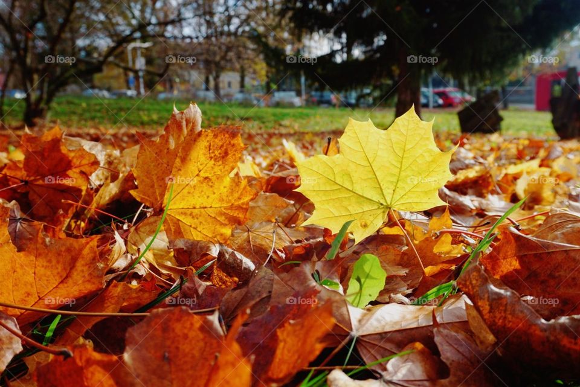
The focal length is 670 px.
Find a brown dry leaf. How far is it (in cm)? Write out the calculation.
Pixel: (194, 179)
Opposite edges: (169, 122), (222, 241)
Span in the image = sqrt((222 - 169)**2 + (241 - 122)**2) = 130 px
Physical span ~ 11.8 cm
Distance = focal length * physical span / span in the image = 670 * 11.8 / 130 = 60.8 cm
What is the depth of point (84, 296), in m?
0.487
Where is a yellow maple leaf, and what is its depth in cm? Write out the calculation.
Pixel: (376, 175)
Opposite edges: (312, 200), (454, 148)
Span in the image = sqrt((454 - 312)**2 + (200 - 148)**2) = 151 px
Physical span ~ 12.7 cm
Distance = focal length * physical span / span in the image = 670 * 12.7 / 151 = 56.4 cm
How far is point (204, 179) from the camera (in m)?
0.603
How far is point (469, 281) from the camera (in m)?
0.435
